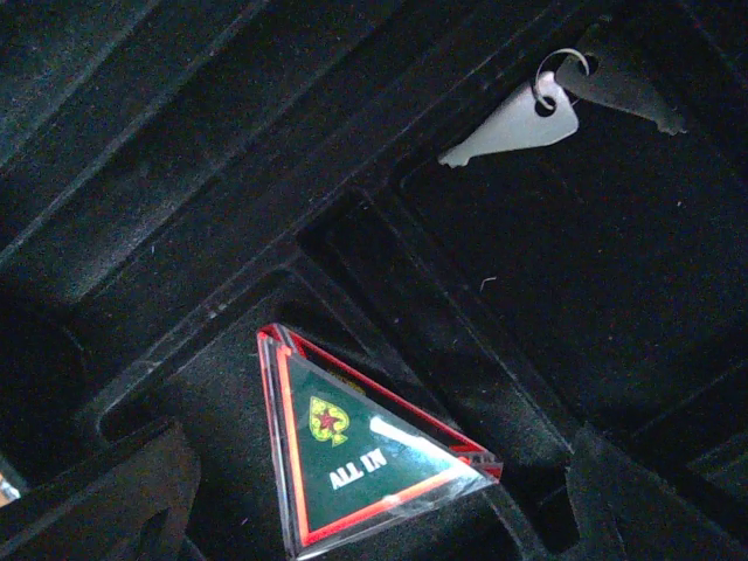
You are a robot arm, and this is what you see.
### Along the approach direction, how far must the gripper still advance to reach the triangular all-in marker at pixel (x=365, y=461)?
around 0.7 in

